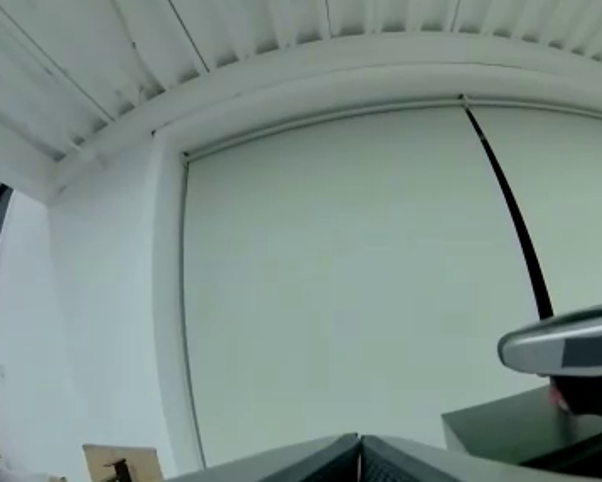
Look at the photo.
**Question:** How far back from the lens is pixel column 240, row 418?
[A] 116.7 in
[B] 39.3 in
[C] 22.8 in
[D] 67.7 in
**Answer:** [B] 39.3 in

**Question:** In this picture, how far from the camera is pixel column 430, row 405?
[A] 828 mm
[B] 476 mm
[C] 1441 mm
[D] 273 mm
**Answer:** [A] 828 mm

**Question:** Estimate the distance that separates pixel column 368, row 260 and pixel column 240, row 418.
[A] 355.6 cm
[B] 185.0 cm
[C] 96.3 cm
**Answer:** [C] 96.3 cm

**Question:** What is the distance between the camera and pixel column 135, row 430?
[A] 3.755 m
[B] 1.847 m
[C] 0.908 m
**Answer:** [C] 0.908 m

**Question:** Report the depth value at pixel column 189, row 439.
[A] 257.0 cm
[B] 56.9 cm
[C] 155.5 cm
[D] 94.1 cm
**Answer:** [D] 94.1 cm

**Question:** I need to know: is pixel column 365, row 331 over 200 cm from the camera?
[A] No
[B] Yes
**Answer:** [A] No

